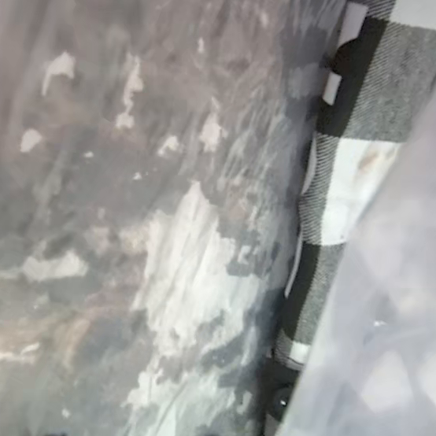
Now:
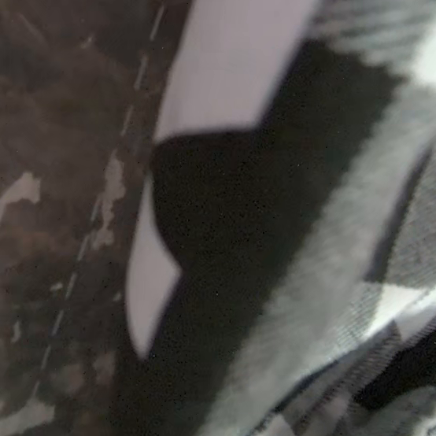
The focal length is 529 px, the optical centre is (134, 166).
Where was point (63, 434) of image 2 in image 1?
[95, 289]
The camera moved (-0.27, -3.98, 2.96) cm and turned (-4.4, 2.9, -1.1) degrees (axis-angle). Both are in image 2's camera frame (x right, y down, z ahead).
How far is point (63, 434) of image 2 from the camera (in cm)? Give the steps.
Same point in image 1: (95, 289)
Lens distortion: small, but non-square pixels can throw off triangulation
Estimated depth ≈ 13.1 cm
